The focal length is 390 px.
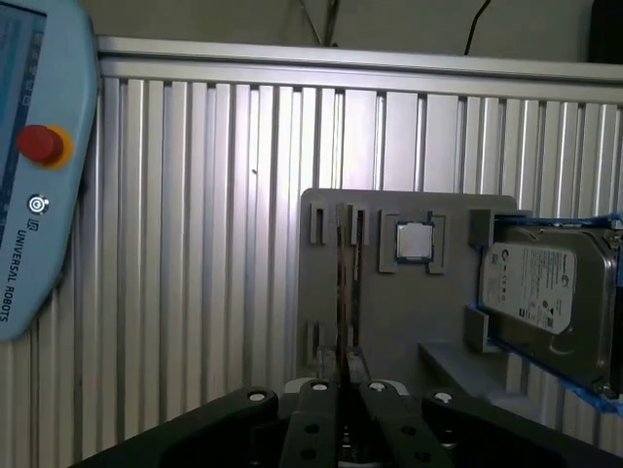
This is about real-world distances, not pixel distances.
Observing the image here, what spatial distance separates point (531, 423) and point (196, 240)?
1.039ft

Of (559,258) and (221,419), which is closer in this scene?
(221,419)

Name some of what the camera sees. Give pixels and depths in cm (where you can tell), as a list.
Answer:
- small square chip [415, 241]: 34.9 cm
- ribbed aluminium table [195, 243]: 35.9 cm
- grey fixture plate [389, 303]: 36.2 cm
- teach pendant [40, 166]: 31.6 cm
- ram [342, 282]

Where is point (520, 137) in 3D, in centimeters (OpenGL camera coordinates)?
(20.2, 9.8, -37.1)

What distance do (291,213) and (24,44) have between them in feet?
0.853

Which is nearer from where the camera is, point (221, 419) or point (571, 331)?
point (221, 419)

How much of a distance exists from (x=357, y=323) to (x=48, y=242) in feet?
0.907

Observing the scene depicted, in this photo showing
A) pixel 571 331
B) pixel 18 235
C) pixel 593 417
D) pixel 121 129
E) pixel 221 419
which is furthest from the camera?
pixel 593 417

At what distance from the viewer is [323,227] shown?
0.337 metres

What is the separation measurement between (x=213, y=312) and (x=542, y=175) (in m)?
0.344

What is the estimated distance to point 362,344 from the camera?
1.169ft

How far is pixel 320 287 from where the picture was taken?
35.8cm

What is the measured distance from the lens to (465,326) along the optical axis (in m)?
0.362

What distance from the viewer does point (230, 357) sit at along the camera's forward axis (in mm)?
366

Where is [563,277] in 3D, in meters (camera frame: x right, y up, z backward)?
(0.167, -0.026, -0.254)

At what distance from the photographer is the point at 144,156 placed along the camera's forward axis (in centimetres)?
35.3

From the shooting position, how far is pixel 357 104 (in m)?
0.359

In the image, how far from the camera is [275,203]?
36.1 centimetres
